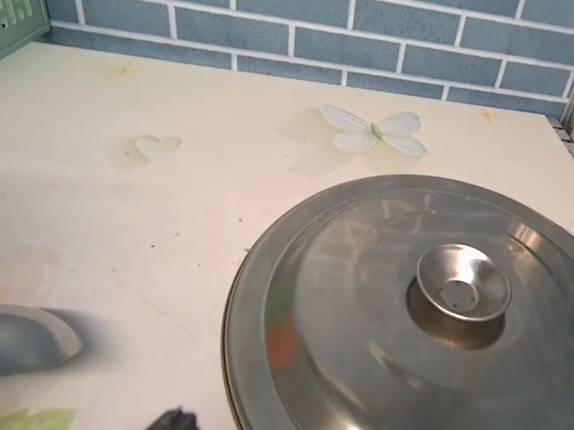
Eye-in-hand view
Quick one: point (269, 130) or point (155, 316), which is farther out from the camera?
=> point (269, 130)
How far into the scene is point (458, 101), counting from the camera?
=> 50.5 centimetres
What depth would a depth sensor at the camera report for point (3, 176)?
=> 37.5 centimetres
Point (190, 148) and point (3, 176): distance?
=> 12.0 centimetres
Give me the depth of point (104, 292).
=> 29.6 centimetres
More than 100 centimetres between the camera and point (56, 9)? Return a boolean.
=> false
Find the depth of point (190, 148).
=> 40.8 centimetres
